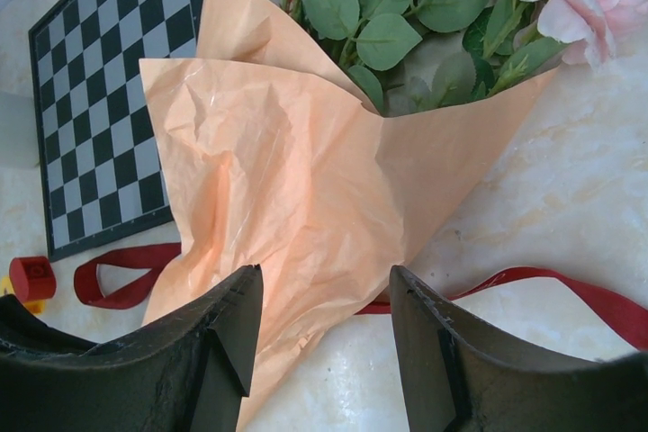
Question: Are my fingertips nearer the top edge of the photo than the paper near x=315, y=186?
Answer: no

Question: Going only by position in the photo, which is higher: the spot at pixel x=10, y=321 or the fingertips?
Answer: the fingertips

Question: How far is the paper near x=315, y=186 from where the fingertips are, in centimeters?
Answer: about 10.5 centimeters

